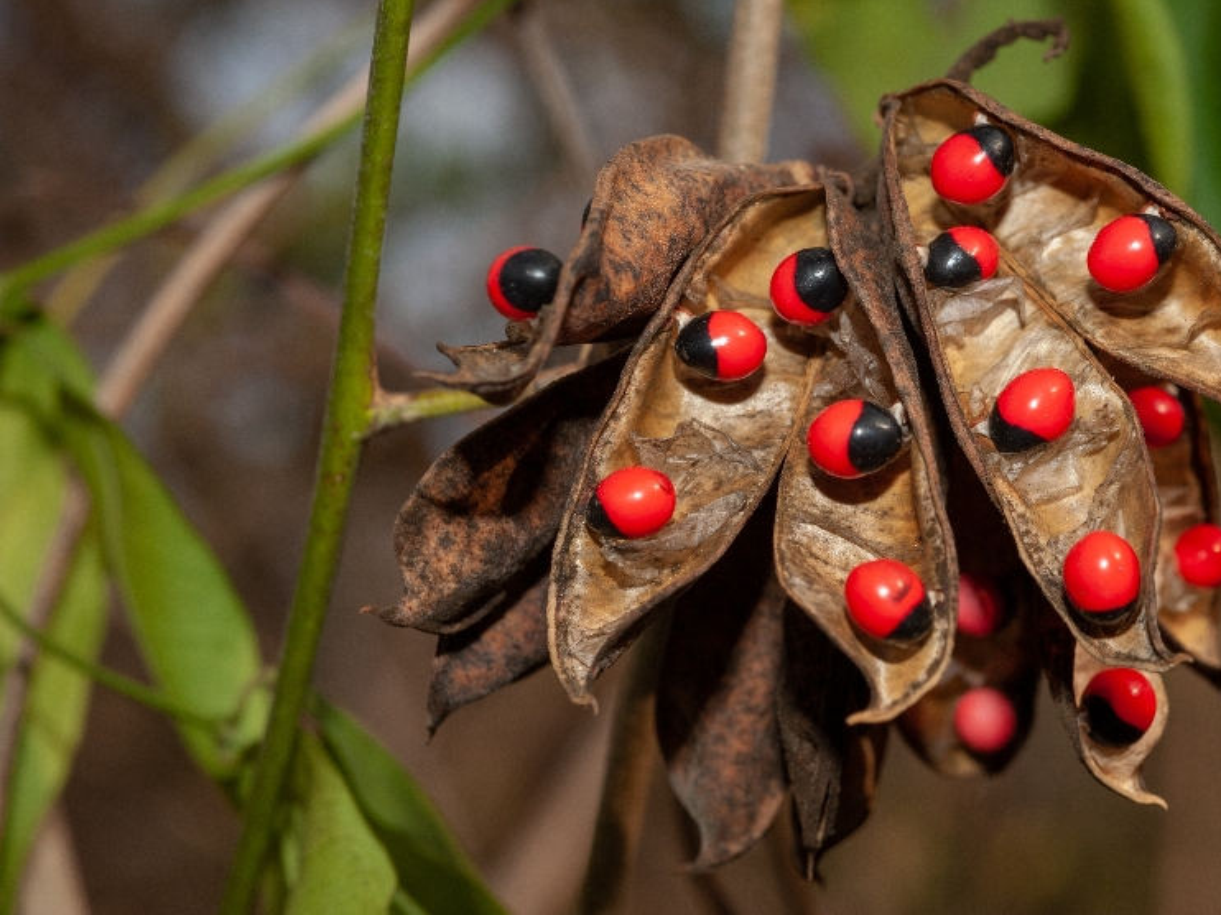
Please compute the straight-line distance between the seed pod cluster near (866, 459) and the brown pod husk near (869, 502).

8 millimetres

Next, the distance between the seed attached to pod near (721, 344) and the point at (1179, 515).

41 millimetres

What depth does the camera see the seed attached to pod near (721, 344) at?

115 millimetres

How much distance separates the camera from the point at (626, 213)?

112 millimetres

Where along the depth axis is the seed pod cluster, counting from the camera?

111 millimetres

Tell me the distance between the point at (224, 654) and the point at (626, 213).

71 millimetres

